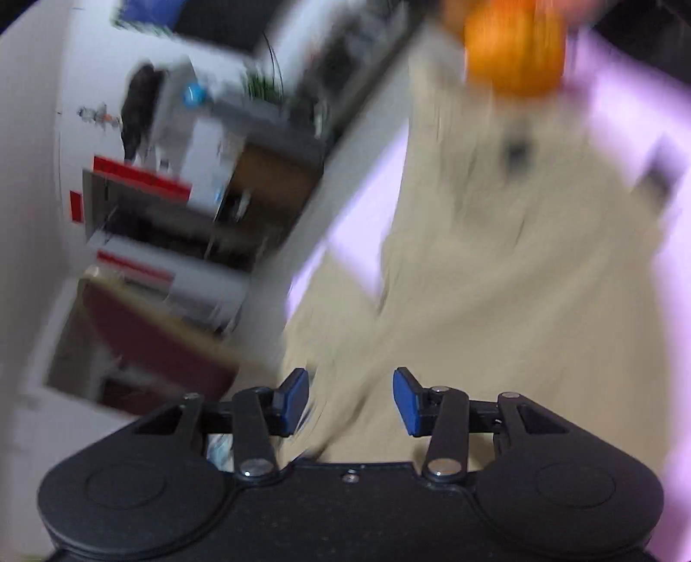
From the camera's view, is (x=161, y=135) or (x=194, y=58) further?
(x=161, y=135)

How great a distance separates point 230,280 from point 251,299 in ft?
2.700

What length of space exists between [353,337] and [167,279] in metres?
3.689

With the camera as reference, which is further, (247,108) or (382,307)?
(247,108)

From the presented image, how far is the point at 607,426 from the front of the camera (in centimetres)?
11.6

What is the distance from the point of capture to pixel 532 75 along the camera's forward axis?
17.7 centimetres

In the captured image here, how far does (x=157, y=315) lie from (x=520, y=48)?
71.0 centimetres

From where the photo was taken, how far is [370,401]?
0.295 m

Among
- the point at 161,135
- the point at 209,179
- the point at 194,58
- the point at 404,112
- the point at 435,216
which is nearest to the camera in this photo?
the point at 435,216

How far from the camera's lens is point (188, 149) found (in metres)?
2.202

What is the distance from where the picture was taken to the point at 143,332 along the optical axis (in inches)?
22.73

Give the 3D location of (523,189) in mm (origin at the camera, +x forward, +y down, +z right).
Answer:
(205, -81, 127)

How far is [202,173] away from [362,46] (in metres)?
1.665

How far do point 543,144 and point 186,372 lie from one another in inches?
29.94

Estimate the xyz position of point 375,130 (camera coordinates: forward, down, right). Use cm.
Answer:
(162.4, -93.9, 12.4)

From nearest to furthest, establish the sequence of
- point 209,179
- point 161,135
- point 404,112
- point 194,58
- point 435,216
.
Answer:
point 435,216 < point 404,112 < point 194,58 < point 161,135 < point 209,179

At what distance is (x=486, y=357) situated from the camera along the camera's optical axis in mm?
201

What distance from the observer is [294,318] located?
573 mm

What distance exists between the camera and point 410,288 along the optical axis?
0.298m

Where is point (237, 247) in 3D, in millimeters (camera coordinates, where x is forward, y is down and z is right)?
(4038, -678, -1535)

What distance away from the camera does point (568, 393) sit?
0.144 m

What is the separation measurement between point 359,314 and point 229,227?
96.80 inches

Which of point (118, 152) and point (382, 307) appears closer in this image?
point (382, 307)
